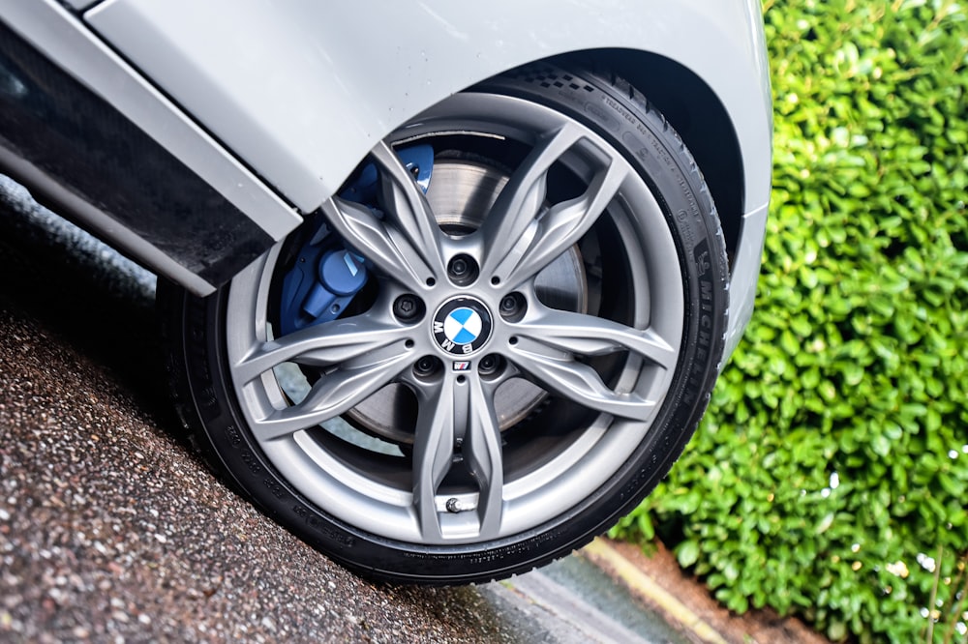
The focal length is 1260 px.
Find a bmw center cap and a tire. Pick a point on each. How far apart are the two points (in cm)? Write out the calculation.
Bmw center cap: at (462, 326), depth ~ 132.8 cm
Tire: at (492, 383), depth ~ 138.5 cm
Gap in the image plane ~ 7.1 cm
Depth gap = 138.5 - 132.8 = 5.7 cm
Straight-line distance = sqrt(gap in the image plane**2 + depth gap**2) = sqrt(7.1**2 + 5.7**2) = 9.1 cm
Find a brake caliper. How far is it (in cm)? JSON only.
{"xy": [332, 255], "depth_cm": 135.8}
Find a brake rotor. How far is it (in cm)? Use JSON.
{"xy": [553, 289], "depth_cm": 152.9}
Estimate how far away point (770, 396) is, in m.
1.925
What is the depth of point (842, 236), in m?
1.902
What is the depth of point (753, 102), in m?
1.369
